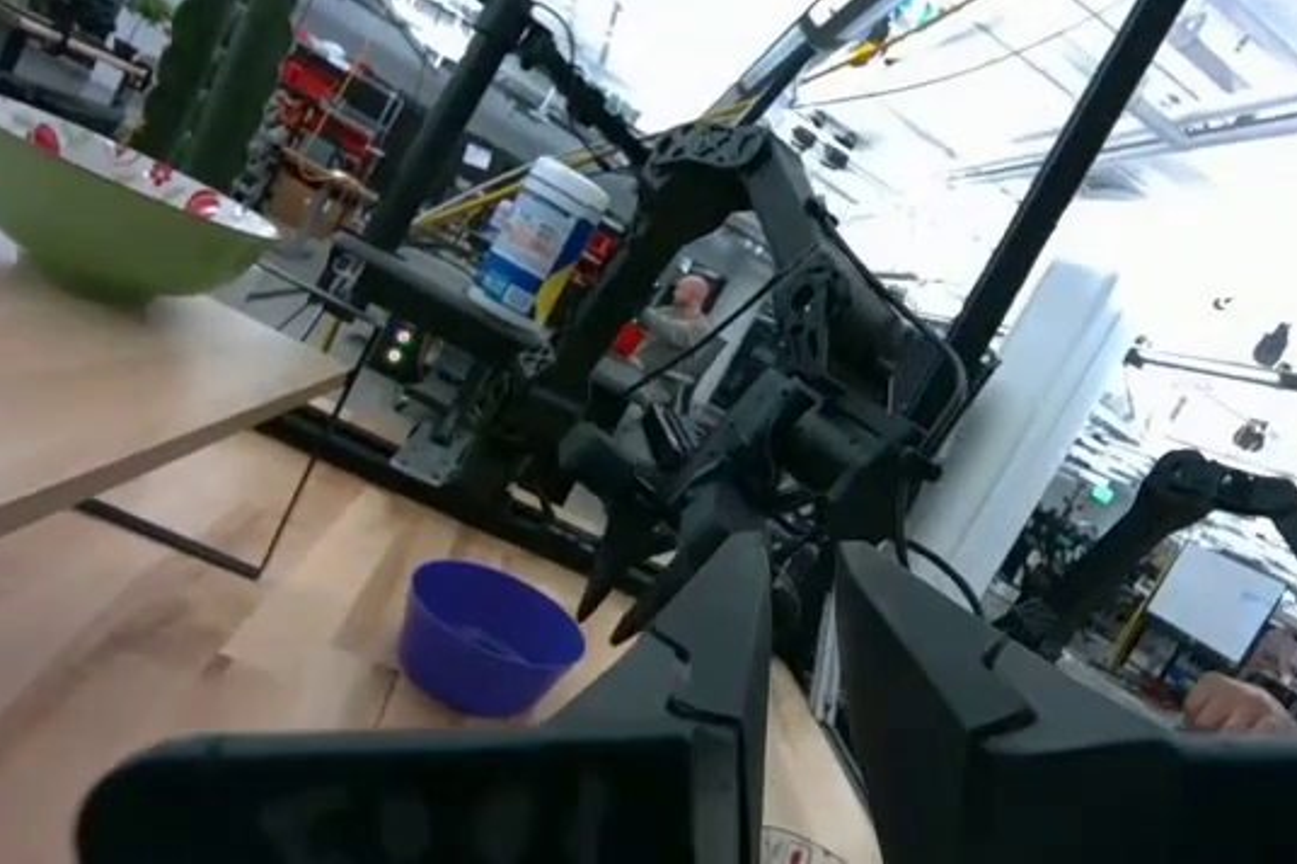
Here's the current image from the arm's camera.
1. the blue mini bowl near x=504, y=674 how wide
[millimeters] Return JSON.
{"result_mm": 109}
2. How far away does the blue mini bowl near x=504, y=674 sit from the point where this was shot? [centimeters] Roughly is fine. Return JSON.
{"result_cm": 50}
